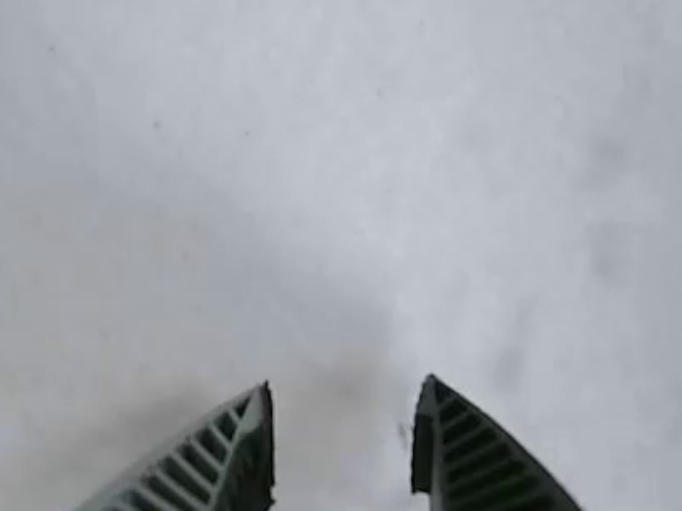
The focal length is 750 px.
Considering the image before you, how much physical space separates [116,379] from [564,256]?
105 mm

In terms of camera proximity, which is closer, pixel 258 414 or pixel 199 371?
pixel 258 414

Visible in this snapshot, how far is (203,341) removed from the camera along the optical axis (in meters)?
0.168

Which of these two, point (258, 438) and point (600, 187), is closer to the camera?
point (258, 438)

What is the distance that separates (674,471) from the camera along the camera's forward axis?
17.6 cm

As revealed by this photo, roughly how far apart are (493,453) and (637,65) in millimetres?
108

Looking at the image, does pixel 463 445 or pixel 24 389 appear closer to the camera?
pixel 463 445

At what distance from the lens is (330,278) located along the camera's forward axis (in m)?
0.170

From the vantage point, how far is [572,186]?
0.173 meters

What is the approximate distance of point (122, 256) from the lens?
6.55 inches

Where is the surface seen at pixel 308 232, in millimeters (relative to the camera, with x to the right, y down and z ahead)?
(-7, -5, 169)

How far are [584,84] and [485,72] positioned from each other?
0.073 feet

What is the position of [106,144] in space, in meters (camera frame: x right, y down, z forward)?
(-0.052, -0.025, 0.166)

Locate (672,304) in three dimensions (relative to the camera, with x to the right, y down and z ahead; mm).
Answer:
(75, 11, 175)

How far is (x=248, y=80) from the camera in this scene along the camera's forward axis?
0.168 meters

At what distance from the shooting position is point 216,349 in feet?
0.551

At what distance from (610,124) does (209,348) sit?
103 mm

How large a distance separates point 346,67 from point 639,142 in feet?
0.223

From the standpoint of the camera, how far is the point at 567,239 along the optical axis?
173 mm

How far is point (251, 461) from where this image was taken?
0.114 m

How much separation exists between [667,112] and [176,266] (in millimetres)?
116
